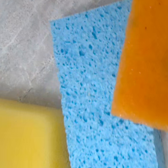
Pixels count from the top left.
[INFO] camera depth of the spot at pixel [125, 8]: 6.2 inches.
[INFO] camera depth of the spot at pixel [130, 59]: 5.4 inches.
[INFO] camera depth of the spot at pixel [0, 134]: 9.2 inches.
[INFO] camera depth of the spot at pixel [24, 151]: 8.6 inches.
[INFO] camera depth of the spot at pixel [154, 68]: 5.2 inches.
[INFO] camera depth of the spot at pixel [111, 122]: 6.9 inches.
